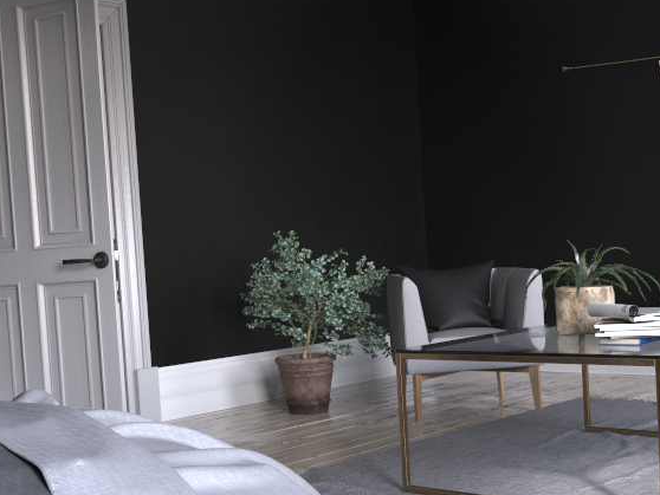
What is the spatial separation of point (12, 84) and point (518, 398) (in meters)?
3.42

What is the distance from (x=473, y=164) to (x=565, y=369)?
1706mm

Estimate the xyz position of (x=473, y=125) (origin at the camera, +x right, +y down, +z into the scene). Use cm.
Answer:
(109, -92, 802)

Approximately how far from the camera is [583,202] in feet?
24.3

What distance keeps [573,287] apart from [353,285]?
2019 mm

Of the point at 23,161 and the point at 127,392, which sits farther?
the point at 127,392

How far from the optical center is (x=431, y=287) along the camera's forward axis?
613 cm

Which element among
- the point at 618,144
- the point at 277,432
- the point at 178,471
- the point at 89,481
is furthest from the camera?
the point at 618,144

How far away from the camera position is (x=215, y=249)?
22.1 feet

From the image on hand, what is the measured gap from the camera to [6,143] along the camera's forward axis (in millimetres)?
5203

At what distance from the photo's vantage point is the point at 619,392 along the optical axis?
6.36 metres

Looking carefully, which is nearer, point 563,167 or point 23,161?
point 23,161

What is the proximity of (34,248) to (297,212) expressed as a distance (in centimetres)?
252

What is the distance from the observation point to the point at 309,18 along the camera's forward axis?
7.49 m

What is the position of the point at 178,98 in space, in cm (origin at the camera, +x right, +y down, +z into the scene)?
(-94, -92, 658)

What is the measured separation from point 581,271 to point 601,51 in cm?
353

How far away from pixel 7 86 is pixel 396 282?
2.33 m

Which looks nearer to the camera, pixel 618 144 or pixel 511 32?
pixel 618 144

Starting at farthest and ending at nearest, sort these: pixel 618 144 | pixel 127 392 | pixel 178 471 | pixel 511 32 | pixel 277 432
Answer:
1. pixel 511 32
2. pixel 618 144
3. pixel 127 392
4. pixel 277 432
5. pixel 178 471

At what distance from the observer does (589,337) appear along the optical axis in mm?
4088

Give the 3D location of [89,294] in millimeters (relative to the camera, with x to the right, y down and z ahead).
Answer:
(-1146, 226, 4990)

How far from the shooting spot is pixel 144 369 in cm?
621

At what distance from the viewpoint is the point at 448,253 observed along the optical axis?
8213 mm
